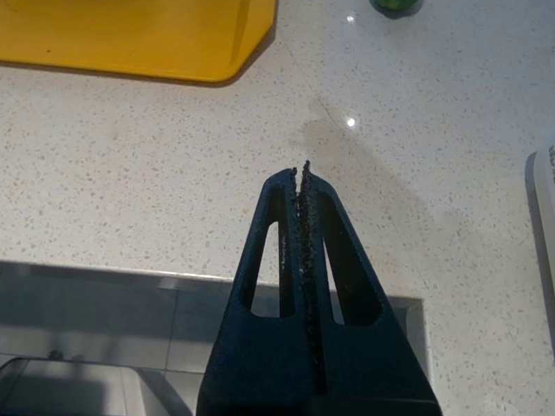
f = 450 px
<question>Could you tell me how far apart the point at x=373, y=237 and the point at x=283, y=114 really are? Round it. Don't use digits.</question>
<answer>fourteen centimetres</answer>
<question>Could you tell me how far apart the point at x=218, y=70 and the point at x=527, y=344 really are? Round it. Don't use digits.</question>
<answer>thirty-five centimetres</answer>
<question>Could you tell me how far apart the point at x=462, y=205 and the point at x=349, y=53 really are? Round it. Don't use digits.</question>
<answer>nineteen centimetres</answer>
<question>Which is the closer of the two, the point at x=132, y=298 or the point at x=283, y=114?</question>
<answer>the point at x=283, y=114</answer>
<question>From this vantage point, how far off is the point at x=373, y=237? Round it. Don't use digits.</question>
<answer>thirty-seven centimetres</answer>
